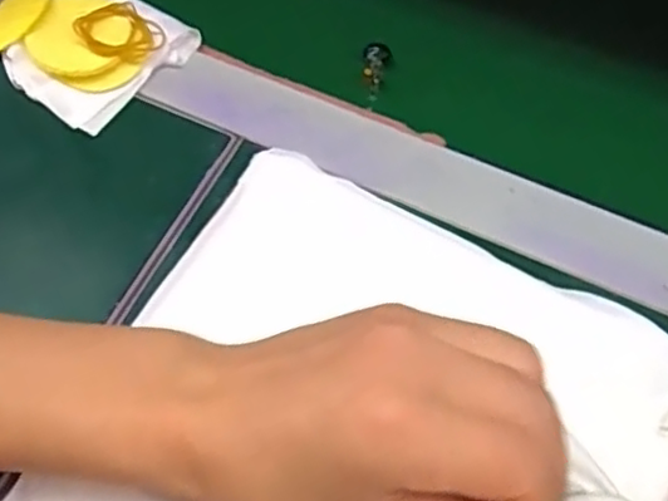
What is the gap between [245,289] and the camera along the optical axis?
0.357 meters

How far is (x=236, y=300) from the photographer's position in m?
0.355

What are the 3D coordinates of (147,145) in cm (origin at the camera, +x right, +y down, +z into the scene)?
(-9.7, -5.5, 40.2)

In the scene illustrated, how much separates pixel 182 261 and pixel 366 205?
91mm

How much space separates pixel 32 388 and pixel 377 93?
0.816 ft

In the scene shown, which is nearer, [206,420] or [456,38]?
[206,420]

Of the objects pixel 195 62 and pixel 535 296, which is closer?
pixel 535 296

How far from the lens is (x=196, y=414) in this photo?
255mm

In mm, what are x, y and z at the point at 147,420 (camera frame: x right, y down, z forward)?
(-60, 54, 258)

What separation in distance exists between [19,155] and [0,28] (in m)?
0.083

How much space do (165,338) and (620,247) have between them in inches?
8.61

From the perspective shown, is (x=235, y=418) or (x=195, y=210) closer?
(x=235, y=418)

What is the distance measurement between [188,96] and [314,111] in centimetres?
6.9

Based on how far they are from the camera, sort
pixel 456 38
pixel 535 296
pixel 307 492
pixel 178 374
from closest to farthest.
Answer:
pixel 307 492
pixel 178 374
pixel 535 296
pixel 456 38

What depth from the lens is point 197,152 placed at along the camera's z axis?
397 mm

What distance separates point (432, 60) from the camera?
436 mm

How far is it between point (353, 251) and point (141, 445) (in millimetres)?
143

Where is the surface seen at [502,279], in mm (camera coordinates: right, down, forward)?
(78, 13, 361)

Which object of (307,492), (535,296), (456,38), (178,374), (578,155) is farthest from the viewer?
(456,38)

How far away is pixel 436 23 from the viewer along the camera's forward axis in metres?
0.446

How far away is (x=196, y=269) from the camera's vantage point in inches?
14.07

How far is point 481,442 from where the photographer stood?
0.746 feet

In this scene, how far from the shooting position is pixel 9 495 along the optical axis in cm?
31.2
